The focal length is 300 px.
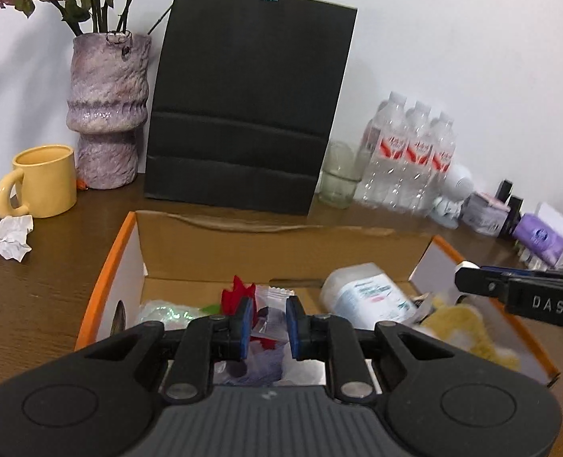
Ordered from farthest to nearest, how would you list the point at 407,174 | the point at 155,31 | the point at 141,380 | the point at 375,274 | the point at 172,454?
the point at 407,174 > the point at 155,31 > the point at 375,274 > the point at 141,380 > the point at 172,454

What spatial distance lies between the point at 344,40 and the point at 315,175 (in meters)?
0.206

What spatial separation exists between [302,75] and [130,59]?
240 millimetres

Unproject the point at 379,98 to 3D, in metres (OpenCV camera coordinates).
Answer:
(0.188, -0.245, 0.509)

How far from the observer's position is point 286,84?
0.372m

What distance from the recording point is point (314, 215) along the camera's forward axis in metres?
0.481

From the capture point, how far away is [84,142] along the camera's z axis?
1.203 feet

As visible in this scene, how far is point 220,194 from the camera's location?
430mm

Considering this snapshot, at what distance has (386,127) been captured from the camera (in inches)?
19.32

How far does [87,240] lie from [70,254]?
0.033m

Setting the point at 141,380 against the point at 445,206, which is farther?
the point at 445,206

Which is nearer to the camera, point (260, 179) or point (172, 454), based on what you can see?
point (172, 454)

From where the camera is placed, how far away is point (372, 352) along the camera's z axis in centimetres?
9.1

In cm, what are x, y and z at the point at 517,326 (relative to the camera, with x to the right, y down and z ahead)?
(21.8, 8.9, 19.9)

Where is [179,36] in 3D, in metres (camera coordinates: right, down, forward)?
(-0.131, -0.254, 0.317)

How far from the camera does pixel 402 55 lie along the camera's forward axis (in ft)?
1.530

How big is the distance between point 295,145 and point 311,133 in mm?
29

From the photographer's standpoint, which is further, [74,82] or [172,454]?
[74,82]

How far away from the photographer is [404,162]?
20.48 inches

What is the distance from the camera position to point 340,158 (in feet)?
1.723

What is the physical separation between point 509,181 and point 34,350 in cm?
98.2

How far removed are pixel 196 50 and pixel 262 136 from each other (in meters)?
0.153

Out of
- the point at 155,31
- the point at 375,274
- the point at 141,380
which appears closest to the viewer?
the point at 141,380
